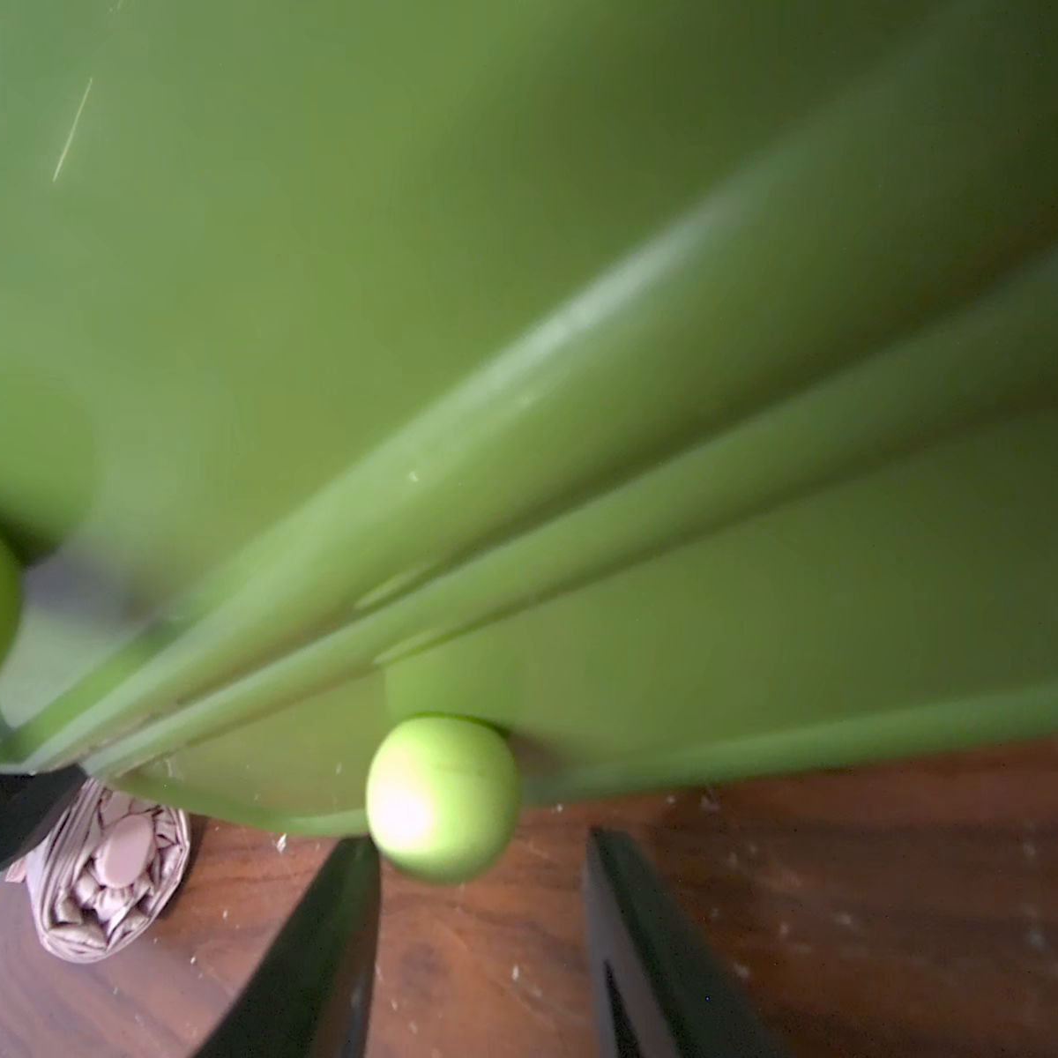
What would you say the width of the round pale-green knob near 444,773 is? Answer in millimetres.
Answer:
22 millimetres
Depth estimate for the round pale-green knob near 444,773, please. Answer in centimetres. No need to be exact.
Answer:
8 centimetres
